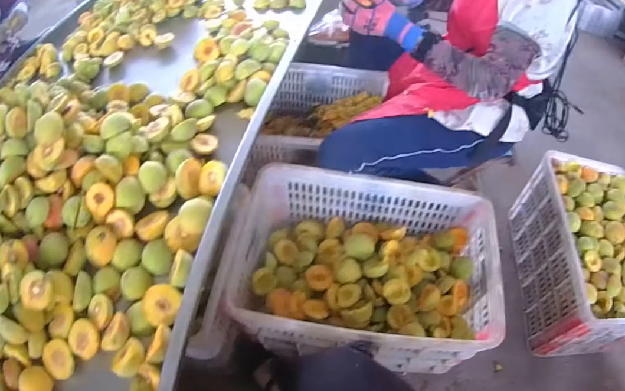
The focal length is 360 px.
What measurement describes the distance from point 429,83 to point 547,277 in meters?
0.58

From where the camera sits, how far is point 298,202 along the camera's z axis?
2.960 feet

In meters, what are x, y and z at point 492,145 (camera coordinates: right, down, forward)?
(0.422, -0.122, 0.780)

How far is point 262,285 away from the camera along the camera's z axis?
77.4 cm

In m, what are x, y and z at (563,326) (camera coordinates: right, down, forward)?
(0.585, 0.310, 0.666)

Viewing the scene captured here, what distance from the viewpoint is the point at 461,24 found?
2.267ft

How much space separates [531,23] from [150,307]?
0.78m

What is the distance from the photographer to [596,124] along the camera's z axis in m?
1.72

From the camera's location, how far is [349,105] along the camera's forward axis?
44.63 inches

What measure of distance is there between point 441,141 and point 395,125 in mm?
114

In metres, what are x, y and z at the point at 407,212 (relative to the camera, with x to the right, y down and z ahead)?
(0.226, 0.040, 0.845)

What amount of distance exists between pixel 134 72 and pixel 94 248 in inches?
25.27

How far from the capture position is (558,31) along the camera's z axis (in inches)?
20.17

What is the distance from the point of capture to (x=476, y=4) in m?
0.64

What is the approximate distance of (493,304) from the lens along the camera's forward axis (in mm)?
620

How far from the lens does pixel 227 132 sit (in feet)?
2.37
